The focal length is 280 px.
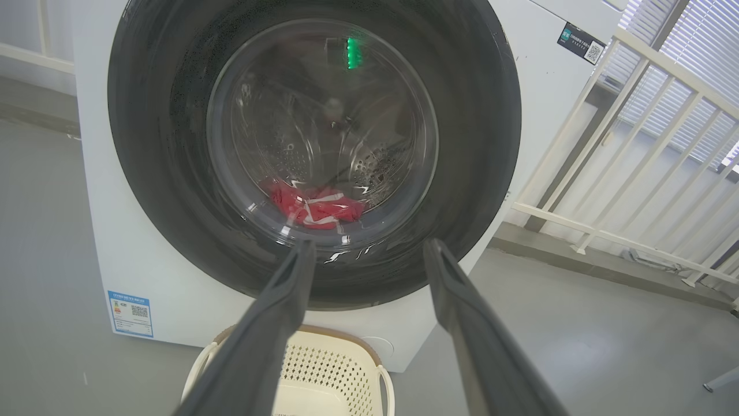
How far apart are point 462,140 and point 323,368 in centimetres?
49.4

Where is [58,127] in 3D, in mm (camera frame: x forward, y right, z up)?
(1039, -1229, 376)

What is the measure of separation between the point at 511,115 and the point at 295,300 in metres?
0.335

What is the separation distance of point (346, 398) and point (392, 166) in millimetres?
465

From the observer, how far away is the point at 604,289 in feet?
4.835

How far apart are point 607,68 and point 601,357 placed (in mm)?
1252

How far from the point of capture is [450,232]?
0.400 m

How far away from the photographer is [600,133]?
1383mm

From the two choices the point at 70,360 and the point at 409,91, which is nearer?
the point at 409,91

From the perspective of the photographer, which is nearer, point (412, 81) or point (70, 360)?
point (412, 81)

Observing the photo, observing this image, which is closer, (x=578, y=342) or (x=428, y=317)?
(x=428, y=317)

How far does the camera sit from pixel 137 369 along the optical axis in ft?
1.634

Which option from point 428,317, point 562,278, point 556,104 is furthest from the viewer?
point 562,278

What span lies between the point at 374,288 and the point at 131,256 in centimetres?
37.8

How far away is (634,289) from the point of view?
5.251 ft

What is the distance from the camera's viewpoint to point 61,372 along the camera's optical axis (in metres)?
0.451

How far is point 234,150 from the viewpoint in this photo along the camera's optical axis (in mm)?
419

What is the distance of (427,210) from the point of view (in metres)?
0.403

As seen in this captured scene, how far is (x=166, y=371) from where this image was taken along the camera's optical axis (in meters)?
0.511

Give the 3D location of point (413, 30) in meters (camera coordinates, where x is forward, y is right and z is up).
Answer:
(0.290, 0.046, 0.202)

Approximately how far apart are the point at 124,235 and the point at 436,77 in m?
0.484

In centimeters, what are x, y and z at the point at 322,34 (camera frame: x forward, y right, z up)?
(31.8, -5.4, 21.6)

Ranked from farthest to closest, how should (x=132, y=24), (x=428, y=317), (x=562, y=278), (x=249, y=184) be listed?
(x=562, y=278)
(x=428, y=317)
(x=249, y=184)
(x=132, y=24)
